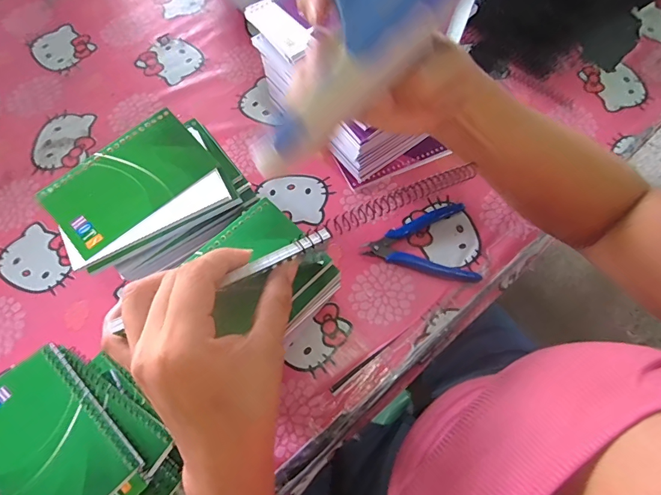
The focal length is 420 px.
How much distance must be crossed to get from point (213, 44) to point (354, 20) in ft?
1.59

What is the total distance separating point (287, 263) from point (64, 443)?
0.24m

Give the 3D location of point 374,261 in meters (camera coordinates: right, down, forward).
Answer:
(0.046, 0.014, 0.437)

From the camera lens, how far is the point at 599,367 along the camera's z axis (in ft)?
0.76

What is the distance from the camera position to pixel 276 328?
22.9 centimetres

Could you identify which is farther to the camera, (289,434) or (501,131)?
(289,434)

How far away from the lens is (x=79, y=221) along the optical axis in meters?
0.34

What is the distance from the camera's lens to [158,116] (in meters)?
0.37

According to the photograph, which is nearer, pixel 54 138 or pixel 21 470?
pixel 21 470

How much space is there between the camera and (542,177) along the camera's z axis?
1.027ft

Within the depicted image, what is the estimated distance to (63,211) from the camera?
33.8 cm

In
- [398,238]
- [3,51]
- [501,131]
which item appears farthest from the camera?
[3,51]

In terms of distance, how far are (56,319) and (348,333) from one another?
295 mm

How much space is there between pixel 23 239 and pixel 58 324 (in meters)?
0.11

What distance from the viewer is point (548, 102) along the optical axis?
1.692ft

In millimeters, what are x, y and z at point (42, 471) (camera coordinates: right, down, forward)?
(-215, 168, 312)

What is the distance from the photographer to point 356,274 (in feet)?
1.43

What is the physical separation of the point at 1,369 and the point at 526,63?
27.33 inches

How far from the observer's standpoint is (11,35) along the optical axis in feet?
1.91

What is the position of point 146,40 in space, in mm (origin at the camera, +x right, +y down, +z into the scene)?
(-255, -286, 577)

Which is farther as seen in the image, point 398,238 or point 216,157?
point 398,238

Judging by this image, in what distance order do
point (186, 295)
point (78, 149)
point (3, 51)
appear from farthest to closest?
1. point (3, 51)
2. point (78, 149)
3. point (186, 295)

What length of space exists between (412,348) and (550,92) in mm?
370
